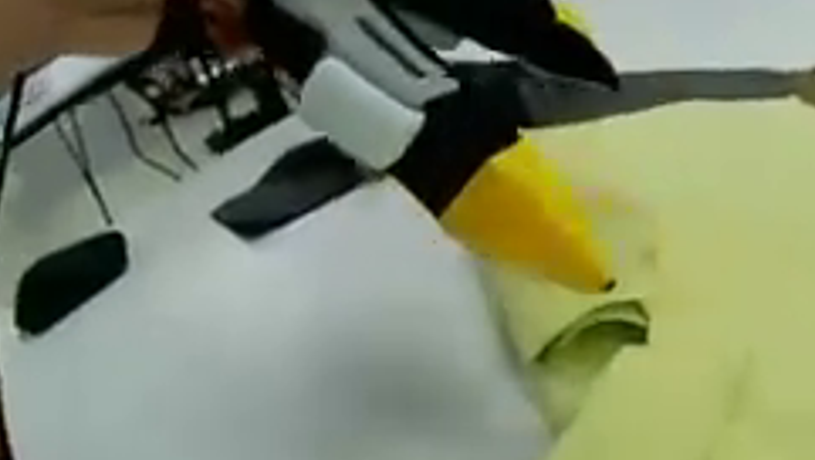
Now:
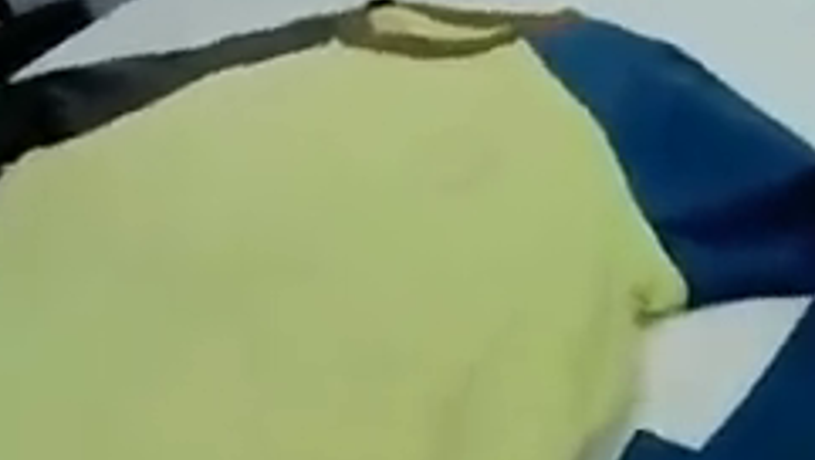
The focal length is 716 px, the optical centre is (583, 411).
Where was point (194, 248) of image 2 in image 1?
[729, 255]
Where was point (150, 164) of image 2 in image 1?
[646, 170]
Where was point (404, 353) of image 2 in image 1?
out of view
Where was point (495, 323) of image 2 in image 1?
out of view
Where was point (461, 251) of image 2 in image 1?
out of view
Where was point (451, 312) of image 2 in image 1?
out of view
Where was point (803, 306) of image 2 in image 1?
out of view
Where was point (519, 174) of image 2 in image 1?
out of view
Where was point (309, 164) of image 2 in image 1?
out of view
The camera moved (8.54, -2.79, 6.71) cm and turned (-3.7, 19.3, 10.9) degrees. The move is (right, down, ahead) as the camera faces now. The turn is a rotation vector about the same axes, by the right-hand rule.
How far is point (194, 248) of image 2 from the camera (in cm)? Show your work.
Same point in image 1: (729, 255)
Lens distortion: too large to triangulate
Depth by eye ≈ 22.2 cm
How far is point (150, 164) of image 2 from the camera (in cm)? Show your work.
Same point in image 1: (646, 170)
Lens distortion: too large to triangulate
Depth by eye ≈ 26.8 cm
